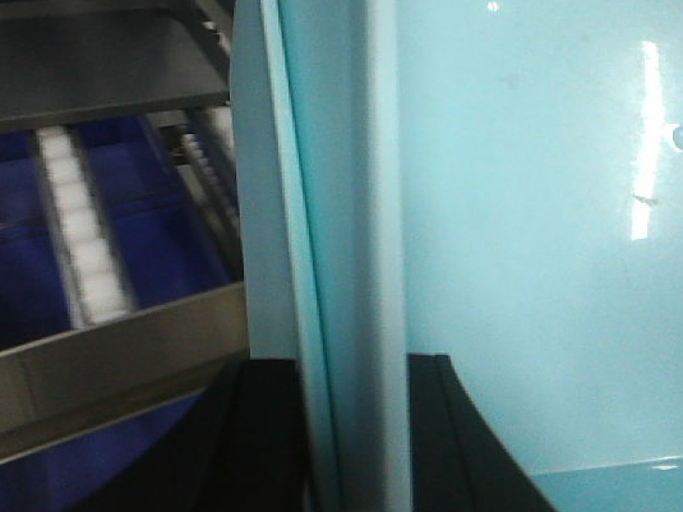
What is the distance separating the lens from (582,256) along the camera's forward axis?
0.658 feet

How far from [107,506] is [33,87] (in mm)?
572

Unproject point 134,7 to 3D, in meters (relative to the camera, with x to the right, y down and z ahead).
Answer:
(-0.221, -0.266, 0.649)

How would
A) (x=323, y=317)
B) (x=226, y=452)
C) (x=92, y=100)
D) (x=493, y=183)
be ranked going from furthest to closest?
(x=92, y=100), (x=493, y=183), (x=323, y=317), (x=226, y=452)

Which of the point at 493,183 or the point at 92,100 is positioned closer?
the point at 493,183

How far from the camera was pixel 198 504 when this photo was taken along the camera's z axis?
0.07 m

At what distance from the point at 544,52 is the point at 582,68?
0.02m

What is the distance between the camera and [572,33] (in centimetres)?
19.8

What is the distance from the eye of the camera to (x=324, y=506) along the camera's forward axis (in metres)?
0.10

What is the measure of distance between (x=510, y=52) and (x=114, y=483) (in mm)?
164

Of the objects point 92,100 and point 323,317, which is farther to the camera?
point 92,100

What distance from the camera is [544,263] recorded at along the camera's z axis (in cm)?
19.5

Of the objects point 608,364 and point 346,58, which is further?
point 608,364

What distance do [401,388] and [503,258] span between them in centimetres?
10.8

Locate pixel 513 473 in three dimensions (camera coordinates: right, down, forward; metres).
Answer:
(0.021, 0.026, 0.079)

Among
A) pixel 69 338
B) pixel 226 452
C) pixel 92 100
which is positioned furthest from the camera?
pixel 92 100

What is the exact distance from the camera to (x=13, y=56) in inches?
22.42

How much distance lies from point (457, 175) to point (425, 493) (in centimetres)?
12.1

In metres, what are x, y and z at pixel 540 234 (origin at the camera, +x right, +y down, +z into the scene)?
(0.061, -0.007, 0.194)

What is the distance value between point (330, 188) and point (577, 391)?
0.430 feet

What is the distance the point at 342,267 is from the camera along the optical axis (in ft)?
0.35

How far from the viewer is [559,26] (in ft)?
0.64

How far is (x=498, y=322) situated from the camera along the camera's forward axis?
7.49 inches
